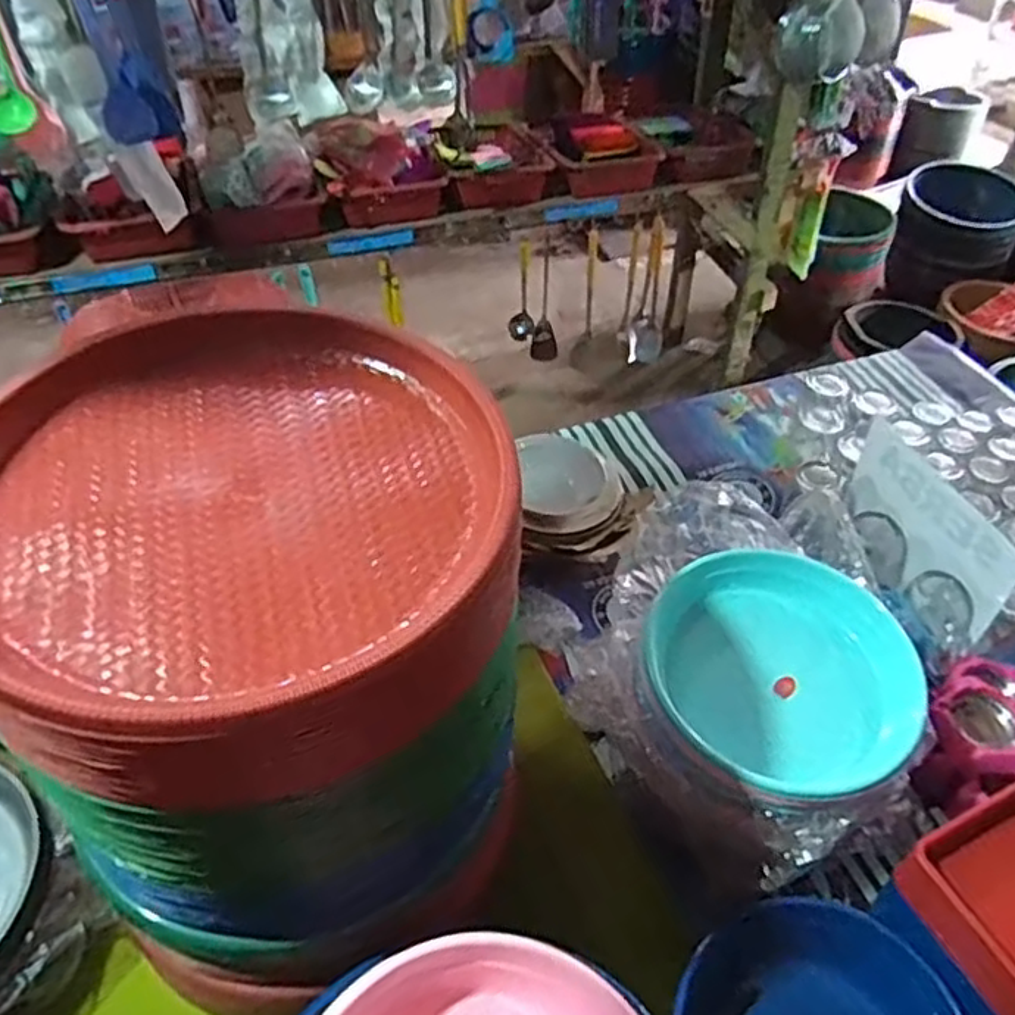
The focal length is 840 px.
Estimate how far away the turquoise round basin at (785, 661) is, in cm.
87.5
